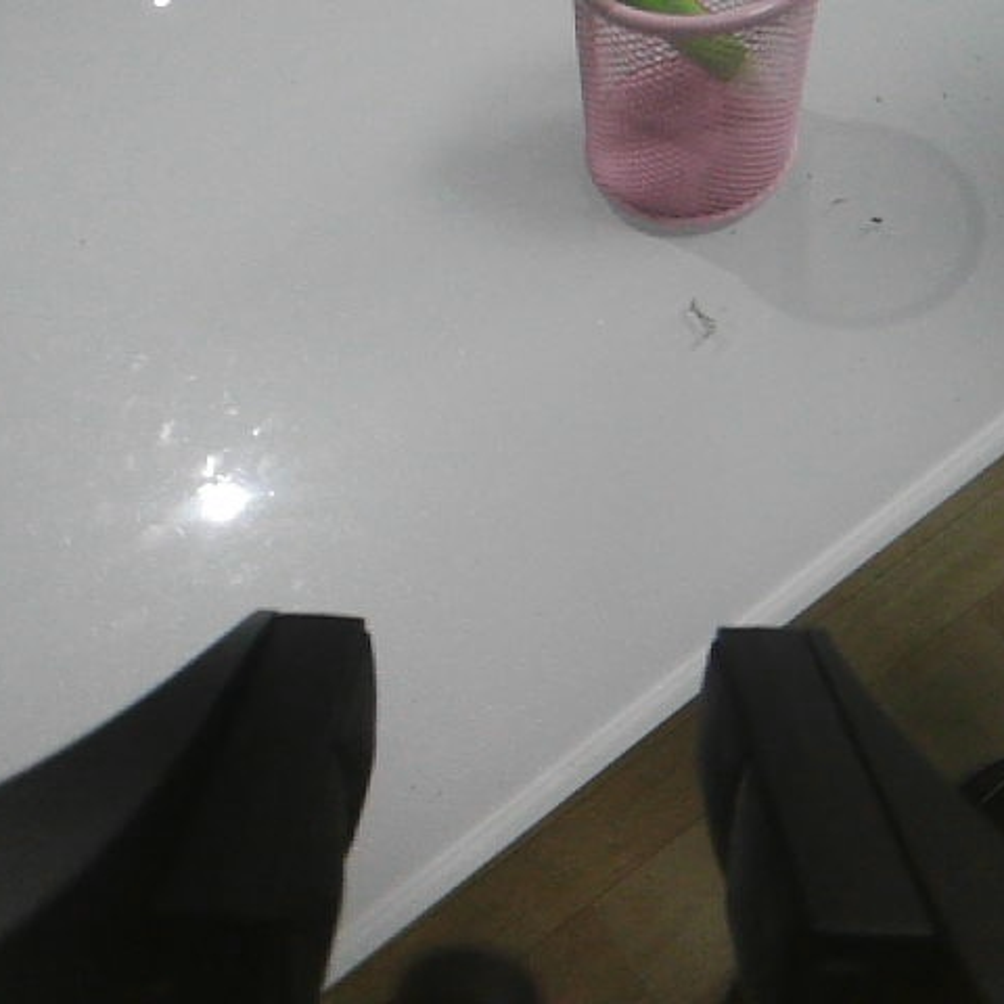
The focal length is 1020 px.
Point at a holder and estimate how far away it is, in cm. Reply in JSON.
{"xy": [689, 107], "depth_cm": 33.7}
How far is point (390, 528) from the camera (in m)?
0.35
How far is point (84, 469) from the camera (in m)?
0.37
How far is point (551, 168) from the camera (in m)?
0.41
